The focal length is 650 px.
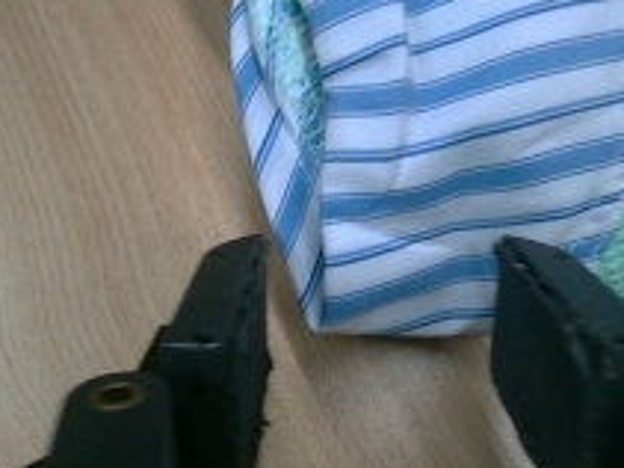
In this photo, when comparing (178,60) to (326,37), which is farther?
(178,60)

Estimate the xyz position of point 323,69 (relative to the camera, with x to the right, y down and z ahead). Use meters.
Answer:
(0.002, -0.024, 0.095)

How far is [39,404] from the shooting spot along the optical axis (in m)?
0.12

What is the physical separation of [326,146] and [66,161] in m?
0.06

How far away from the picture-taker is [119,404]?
2.66 inches

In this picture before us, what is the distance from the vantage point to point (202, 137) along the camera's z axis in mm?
135

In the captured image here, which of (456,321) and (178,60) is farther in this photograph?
(178,60)

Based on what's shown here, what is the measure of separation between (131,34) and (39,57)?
0.067ft

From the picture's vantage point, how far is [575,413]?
70mm

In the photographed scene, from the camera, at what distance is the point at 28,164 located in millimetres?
134

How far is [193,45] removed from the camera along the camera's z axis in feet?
0.46

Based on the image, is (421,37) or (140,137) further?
(140,137)

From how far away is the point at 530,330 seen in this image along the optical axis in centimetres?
8.1

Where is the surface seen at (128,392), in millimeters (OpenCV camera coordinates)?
(-19, 17, 68)

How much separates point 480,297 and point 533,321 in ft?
0.05

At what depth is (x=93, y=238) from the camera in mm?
129

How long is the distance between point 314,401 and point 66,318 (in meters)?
0.05
